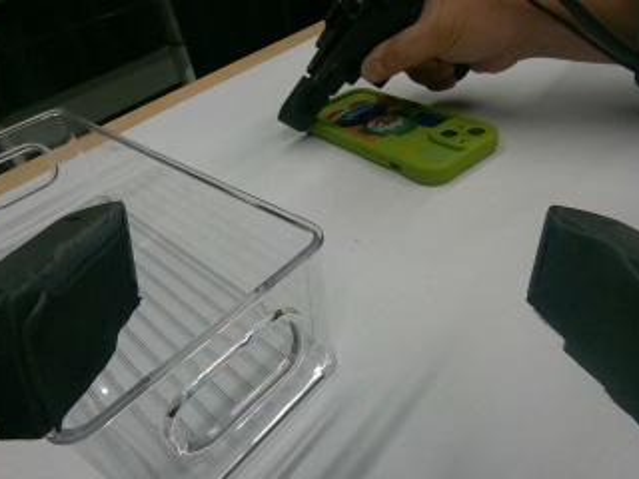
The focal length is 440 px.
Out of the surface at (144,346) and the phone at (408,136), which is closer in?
The surface at (144,346)
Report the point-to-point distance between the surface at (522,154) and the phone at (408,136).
0.078 metres
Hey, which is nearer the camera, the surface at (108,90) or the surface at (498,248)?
The surface at (498,248)
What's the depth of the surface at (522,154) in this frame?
0.304 metres
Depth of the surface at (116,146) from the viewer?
0.250 metres
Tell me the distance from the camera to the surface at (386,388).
0.182 metres
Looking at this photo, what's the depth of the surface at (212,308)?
0.229 metres
